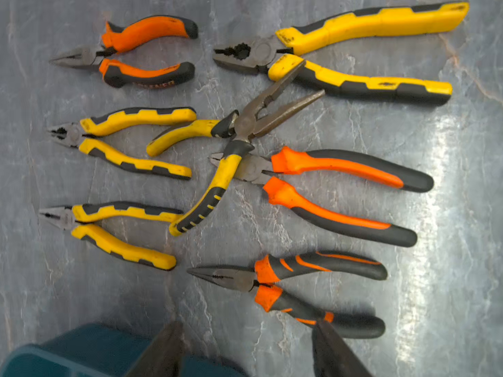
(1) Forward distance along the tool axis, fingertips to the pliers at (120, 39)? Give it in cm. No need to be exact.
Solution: 20
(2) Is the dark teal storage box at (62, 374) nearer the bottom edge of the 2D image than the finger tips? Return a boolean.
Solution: true
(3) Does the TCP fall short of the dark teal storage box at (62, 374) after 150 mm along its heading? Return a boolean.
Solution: false
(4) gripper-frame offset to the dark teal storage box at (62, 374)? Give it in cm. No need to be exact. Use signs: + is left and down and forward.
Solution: [20, 18, 8]
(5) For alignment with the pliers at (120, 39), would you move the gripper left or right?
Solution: left
